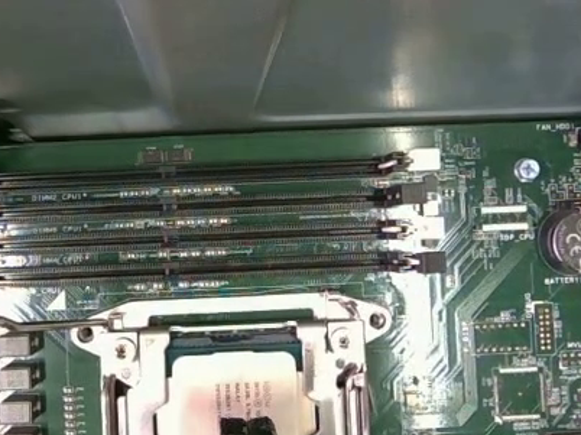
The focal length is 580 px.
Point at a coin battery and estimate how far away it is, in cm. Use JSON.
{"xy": [575, 237], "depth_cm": 18.0}
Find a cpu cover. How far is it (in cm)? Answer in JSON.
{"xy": [123, 395], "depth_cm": 18.1}
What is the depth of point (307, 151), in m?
0.186
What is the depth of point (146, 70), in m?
0.130
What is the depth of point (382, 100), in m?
0.161
